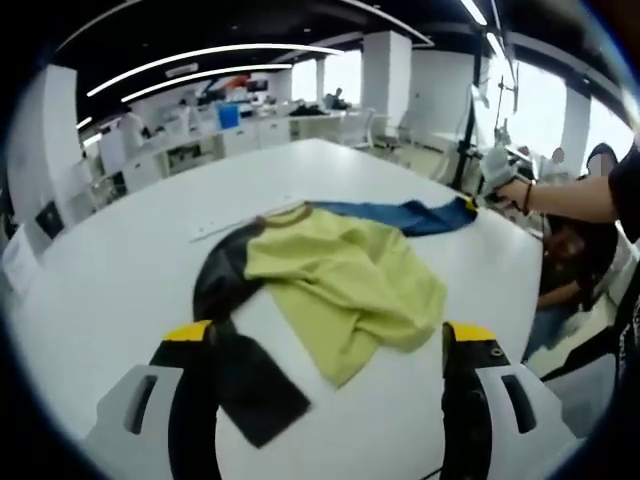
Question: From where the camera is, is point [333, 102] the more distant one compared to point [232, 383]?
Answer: Yes.

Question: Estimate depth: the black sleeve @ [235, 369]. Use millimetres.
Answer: About 194 mm.

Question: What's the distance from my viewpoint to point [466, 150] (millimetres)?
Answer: About 666 mm.

